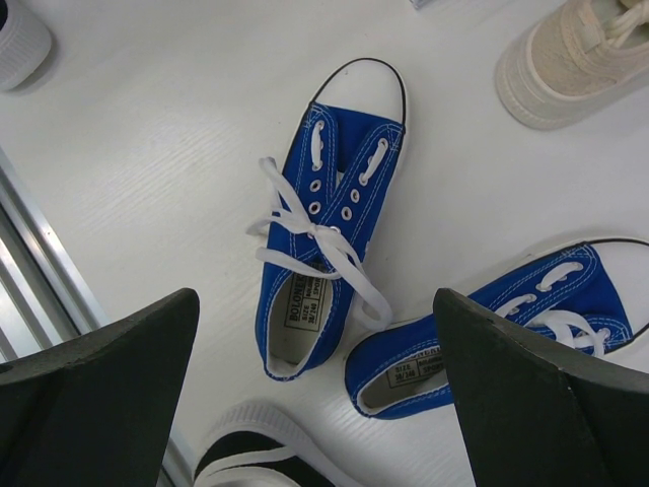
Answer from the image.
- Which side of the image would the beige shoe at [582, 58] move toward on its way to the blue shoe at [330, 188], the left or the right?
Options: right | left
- left
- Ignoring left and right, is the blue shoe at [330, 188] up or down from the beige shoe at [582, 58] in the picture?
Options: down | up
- down
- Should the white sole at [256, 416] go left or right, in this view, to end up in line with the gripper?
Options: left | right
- right
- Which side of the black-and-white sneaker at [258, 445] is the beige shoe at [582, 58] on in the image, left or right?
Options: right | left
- right
